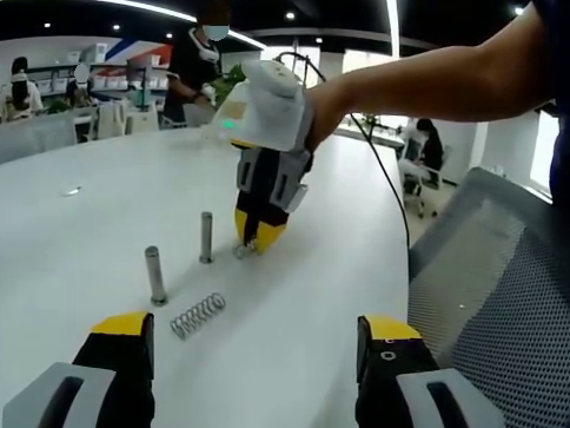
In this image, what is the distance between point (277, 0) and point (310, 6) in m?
0.570

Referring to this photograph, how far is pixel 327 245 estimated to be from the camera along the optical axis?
33.5 centimetres

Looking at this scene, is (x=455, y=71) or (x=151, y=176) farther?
(x=151, y=176)

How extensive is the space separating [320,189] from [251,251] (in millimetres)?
309

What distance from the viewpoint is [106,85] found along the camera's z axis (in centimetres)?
325.3

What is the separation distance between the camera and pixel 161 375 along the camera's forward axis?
0.434 feet

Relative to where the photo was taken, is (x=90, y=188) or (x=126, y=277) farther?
(x=90, y=188)

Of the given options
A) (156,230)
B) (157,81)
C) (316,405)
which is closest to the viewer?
(316,405)

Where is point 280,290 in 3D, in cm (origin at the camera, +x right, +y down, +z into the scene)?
(-0.3, 7.7, 24.2)

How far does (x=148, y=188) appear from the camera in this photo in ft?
1.430

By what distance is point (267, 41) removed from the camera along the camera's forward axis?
15.101 feet

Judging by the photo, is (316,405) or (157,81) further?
(157,81)

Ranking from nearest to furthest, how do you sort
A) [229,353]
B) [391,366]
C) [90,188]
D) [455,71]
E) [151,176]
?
[391,366], [229,353], [455,71], [90,188], [151,176]

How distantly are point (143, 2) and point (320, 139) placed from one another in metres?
4.421

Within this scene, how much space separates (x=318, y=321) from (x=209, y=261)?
0.443ft

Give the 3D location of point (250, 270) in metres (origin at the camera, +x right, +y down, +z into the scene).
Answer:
(-0.037, 0.062, 0.265)

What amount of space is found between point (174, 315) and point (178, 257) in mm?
87

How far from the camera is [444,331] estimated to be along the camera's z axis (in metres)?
0.203

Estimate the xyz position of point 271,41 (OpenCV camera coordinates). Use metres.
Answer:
(-0.219, -3.792, 4.589)

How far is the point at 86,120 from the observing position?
2074 mm

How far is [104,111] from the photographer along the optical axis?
6.775 ft

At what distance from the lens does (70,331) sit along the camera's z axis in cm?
13.1

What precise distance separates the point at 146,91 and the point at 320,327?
451.7 cm
